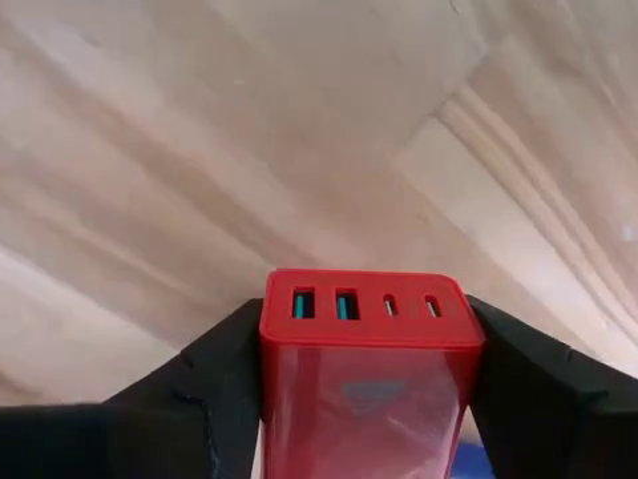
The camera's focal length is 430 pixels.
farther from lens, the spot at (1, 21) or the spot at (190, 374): the spot at (1, 21)
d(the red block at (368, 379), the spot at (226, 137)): 7.3 centimetres
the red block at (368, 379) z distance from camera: 8.3 centimetres
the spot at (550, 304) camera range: 15.4 centimetres
